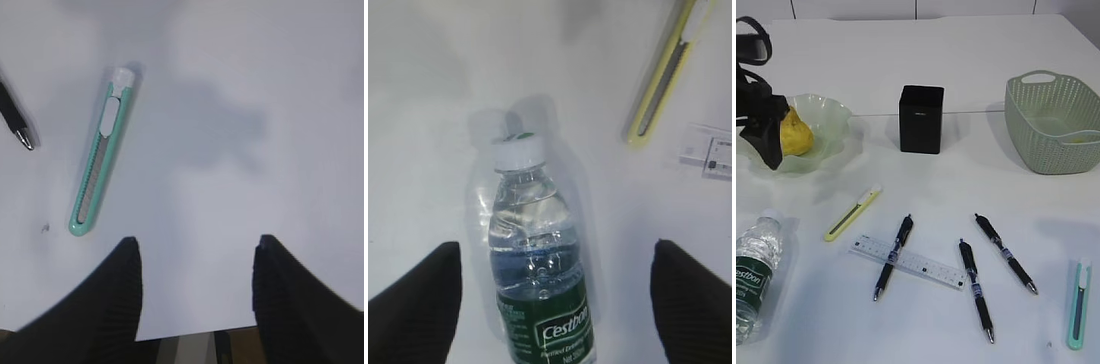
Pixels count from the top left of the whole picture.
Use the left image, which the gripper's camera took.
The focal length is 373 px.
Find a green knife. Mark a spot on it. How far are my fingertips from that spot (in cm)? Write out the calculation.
Where the fingertips would meet: pixel (196, 246), depth: about 12.1 cm
Green knife: pixel (104, 152), depth: about 27.2 cm
Forward = object depth - fingertip depth = 27.2 - 12.1 = 15.1 cm
Right of the fingertips: about -6.9 cm
Down from the fingertips: about -3.7 cm
Straight-line distance = sqrt(forward^2 + right^2 + down^2) = sqrt(15.1^2 + (-6.9)^2 + (-3.7)^2) = 17.0 cm
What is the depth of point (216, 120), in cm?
27.7
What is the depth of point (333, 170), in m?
0.275
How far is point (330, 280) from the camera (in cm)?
28.0
